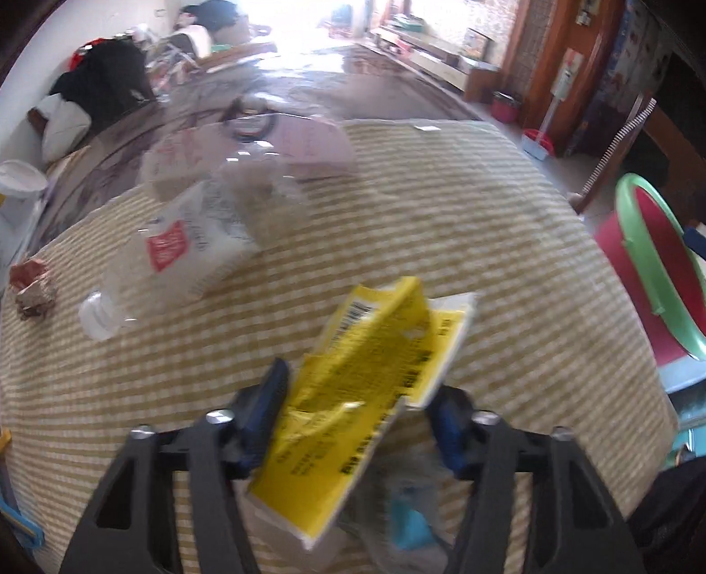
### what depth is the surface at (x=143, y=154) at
26.8cm.

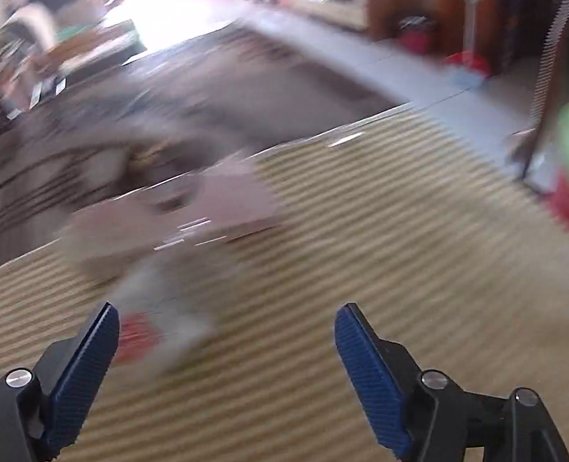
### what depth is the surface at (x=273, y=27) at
266.0cm.

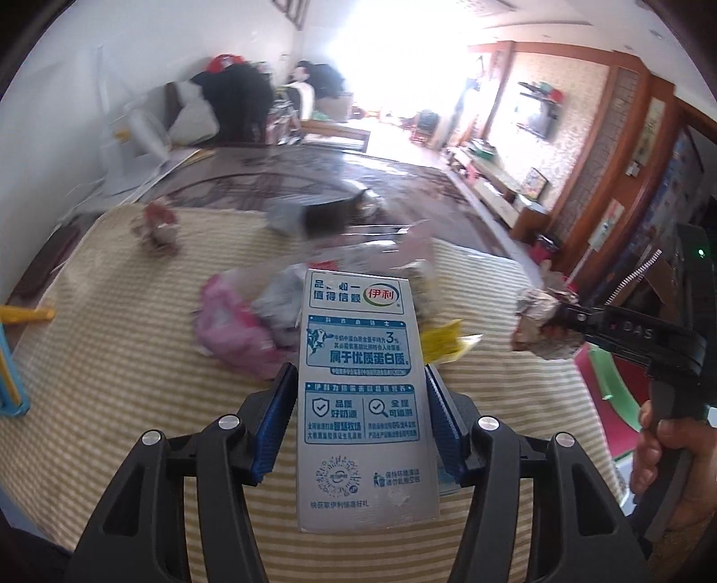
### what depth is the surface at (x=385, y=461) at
8.6cm.

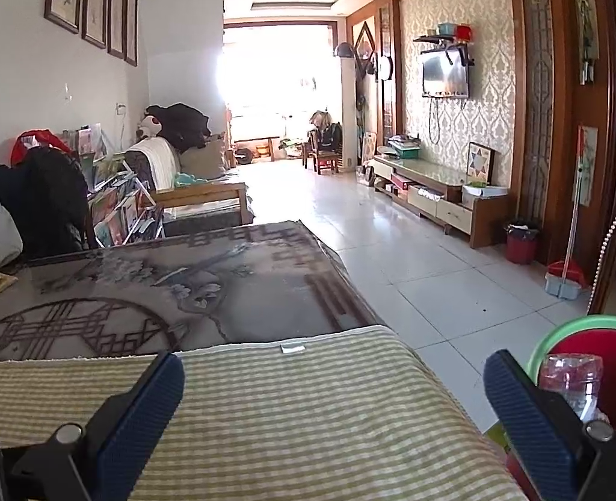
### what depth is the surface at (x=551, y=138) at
191.9cm.

